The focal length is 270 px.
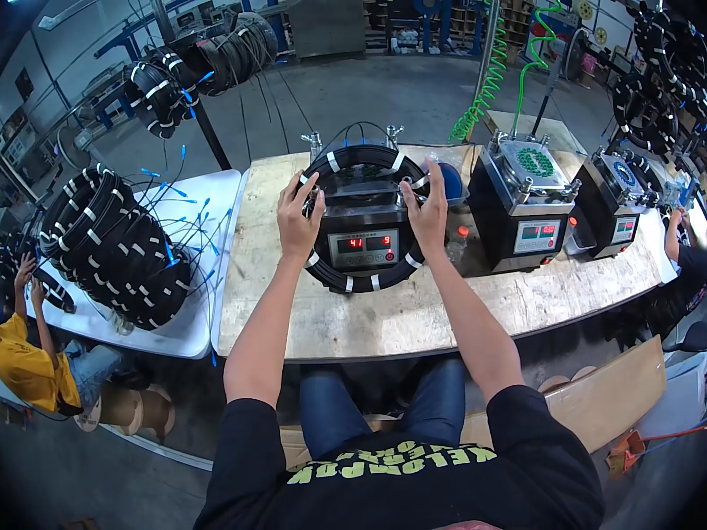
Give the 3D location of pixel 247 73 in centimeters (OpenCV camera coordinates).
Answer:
(-39.8, -71.4, 77.2)

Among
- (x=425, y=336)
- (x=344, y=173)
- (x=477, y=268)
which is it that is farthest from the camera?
(x=477, y=268)

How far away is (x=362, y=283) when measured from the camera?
587 millimetres

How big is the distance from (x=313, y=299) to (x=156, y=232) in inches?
19.13

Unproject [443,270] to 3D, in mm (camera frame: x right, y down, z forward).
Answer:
(157, 11, 461)

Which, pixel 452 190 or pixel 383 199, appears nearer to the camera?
pixel 383 199

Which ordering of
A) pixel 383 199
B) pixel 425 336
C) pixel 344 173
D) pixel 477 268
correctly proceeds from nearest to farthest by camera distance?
pixel 344 173
pixel 383 199
pixel 425 336
pixel 477 268

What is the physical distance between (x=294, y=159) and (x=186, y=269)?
0.562 m

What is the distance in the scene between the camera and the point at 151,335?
2.245 feet

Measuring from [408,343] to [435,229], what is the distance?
0.987 feet

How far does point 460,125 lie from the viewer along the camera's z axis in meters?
0.873

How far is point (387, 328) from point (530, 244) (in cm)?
42.6

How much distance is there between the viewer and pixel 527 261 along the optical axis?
2.217ft

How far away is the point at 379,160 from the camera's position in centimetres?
47.7

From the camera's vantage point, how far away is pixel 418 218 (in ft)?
1.602

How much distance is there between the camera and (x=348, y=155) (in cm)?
47.2

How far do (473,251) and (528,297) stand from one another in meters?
0.216

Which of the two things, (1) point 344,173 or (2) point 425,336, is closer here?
(1) point 344,173

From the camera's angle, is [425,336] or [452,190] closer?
[425,336]

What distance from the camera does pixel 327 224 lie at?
0.573 m

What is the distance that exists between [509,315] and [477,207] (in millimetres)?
323

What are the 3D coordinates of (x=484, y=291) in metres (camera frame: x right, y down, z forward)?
(0.357, 0.077, 0.680)

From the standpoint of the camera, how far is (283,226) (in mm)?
487
